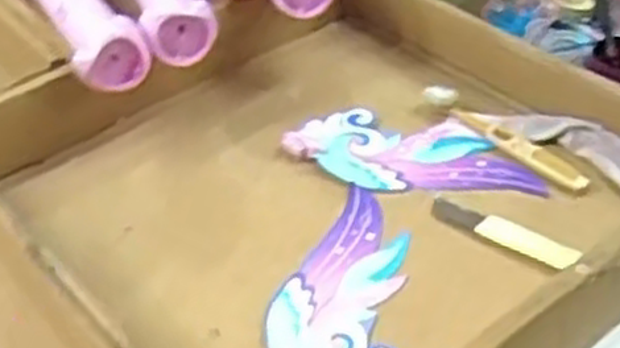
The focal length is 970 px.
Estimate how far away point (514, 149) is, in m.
0.634
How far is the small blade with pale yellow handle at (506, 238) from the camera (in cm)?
57.7
